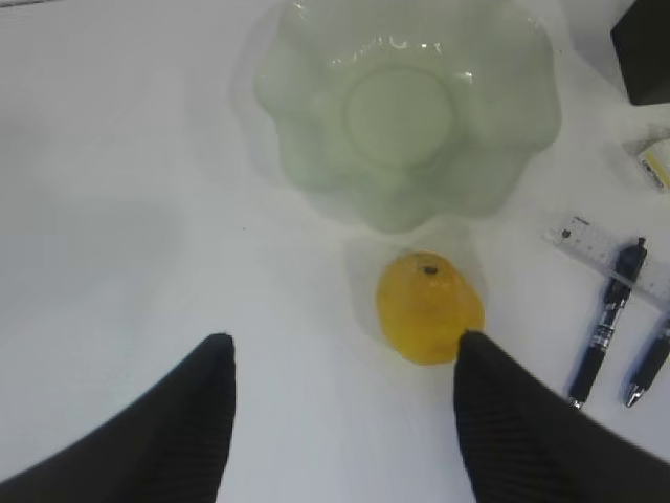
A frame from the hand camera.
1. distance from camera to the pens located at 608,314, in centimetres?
37.6
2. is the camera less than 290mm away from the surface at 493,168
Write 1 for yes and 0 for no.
0
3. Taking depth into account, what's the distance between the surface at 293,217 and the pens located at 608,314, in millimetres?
243
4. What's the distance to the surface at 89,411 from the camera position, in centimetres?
36.7
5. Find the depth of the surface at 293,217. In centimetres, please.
40.4
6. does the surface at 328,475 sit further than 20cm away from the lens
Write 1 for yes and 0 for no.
1
